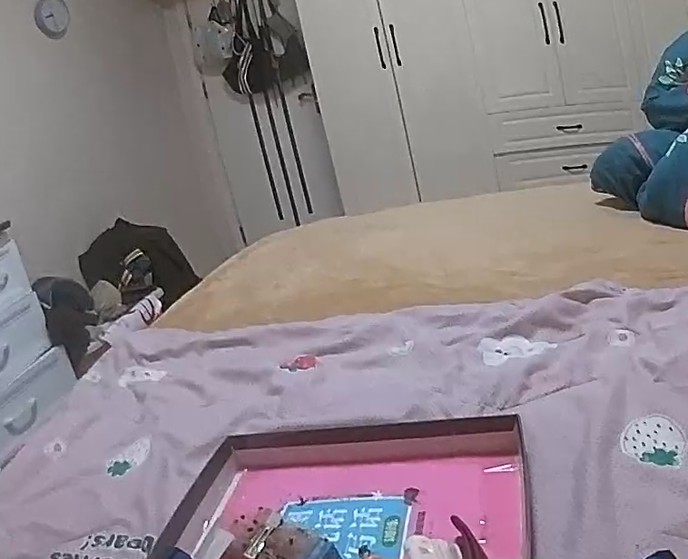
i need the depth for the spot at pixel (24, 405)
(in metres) 1.48 m.
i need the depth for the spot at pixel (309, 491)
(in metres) 0.50 m.
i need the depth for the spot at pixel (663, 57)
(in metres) 1.25 m.
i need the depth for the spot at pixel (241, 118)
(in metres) 3.43 m.
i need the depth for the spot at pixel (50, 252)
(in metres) 2.19 m.
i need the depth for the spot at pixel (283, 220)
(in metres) 3.62 m.
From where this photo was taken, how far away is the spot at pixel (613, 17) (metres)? 2.30 m.
